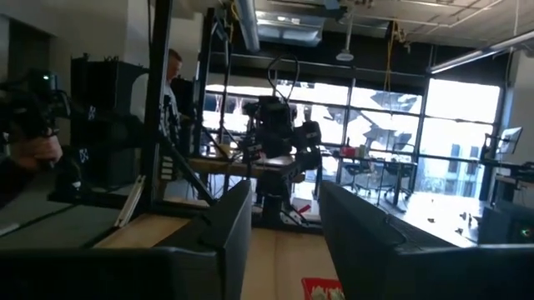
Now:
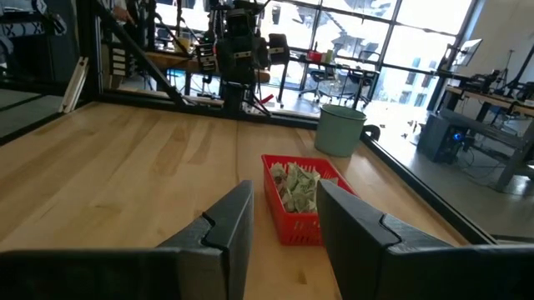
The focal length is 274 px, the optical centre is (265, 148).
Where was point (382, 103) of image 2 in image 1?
[426, 195]
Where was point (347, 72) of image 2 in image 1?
[383, 164]
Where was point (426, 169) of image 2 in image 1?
hidden
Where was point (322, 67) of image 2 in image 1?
[357, 161]
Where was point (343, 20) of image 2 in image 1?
[372, 115]
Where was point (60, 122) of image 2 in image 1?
[116, 237]
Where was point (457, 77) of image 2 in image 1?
[506, 165]
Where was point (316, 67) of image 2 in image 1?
[350, 160]
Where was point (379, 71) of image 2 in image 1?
[416, 162]
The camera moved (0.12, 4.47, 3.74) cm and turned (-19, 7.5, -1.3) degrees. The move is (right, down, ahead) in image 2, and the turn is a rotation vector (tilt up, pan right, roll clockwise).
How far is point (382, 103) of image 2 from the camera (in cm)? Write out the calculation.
In image 1: (426, 195)
Lens distortion: small
Without the rotation = (426, 195) rotated by (19, -7.5, 1.3) degrees = (380, 106)
Disparity in y = 106 - 103 = 3 px, too small to triangulate
Estimated depth ≈ 443.8 cm
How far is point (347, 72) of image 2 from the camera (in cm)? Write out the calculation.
In image 1: (383, 164)
Lens distortion: small
Without the rotation = (383, 164) rotated by (19, -7.5, 1.3) degrees = (346, 75)
Disparity in y = 75 - 72 = 3 px, too small to triangulate
Estimated depth ≈ 419.5 cm
